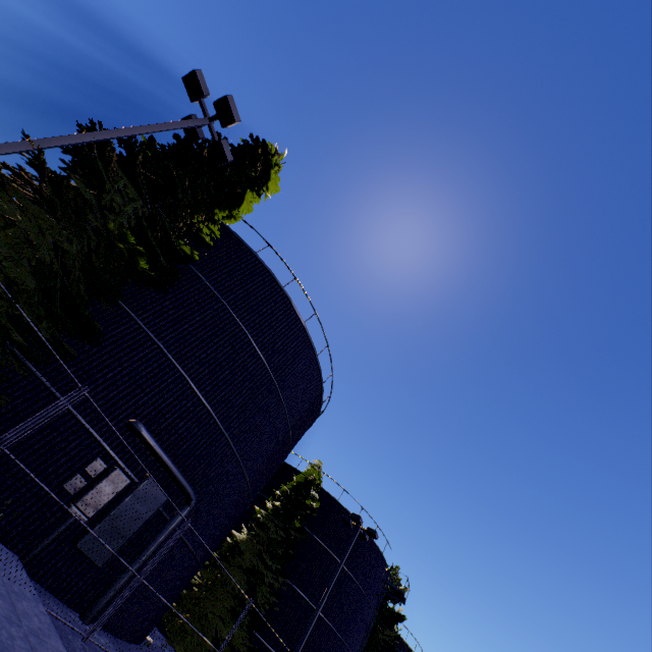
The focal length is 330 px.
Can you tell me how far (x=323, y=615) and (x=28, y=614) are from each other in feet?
71.3

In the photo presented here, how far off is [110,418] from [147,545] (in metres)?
4.24

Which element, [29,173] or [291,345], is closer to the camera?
[29,173]

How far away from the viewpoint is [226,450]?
42.5ft

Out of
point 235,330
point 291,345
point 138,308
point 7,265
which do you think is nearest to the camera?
point 7,265

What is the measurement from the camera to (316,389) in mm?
17906

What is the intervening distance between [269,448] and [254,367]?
4.27 m

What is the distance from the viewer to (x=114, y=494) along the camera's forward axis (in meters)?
9.57

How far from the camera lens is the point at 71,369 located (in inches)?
390

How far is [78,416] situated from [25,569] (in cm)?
380

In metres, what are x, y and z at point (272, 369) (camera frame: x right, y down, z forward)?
(-2.42, 1.96, 14.74)

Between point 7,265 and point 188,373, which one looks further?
point 188,373

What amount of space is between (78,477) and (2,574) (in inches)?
108

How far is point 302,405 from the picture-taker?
1698cm

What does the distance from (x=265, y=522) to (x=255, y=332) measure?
1113 centimetres

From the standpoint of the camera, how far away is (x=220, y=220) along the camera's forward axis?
38.1ft

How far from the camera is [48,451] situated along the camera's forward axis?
898 cm

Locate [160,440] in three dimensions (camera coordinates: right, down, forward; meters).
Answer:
(-5.55, 3.85, 10.94)

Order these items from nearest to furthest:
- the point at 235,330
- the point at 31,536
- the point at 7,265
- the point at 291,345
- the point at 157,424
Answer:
the point at 7,265 → the point at 31,536 → the point at 157,424 → the point at 235,330 → the point at 291,345

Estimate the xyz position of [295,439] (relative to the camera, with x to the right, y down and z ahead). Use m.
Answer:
(-1.68, 6.34, 18.19)

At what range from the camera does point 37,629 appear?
5.84 metres

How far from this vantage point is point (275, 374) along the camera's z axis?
1488 cm
